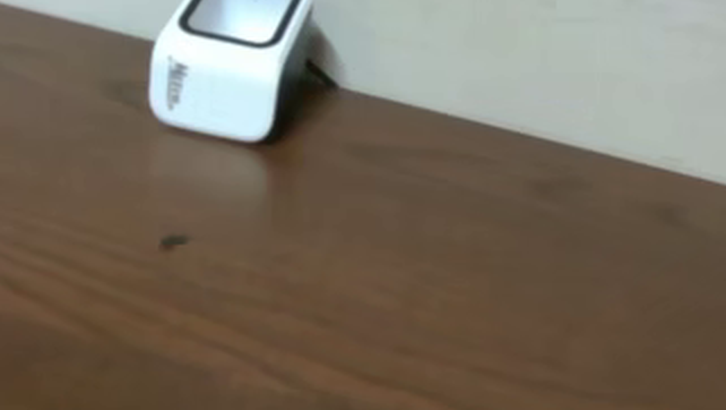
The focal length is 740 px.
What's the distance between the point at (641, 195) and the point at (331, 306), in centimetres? ~28.1 centimetres
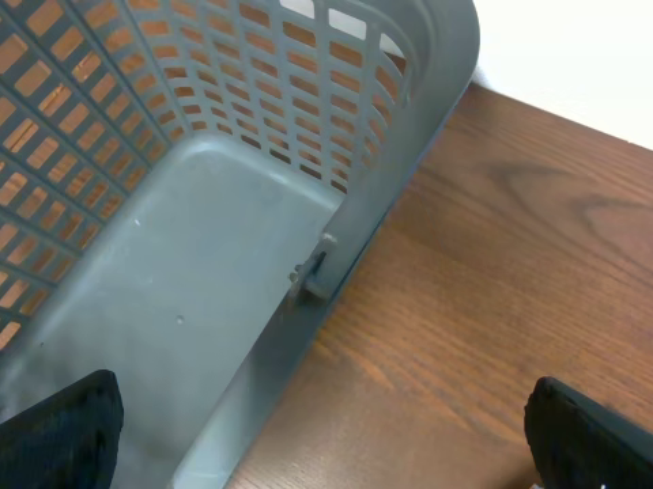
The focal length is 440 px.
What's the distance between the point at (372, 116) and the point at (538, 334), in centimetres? ~26.7 centimetres
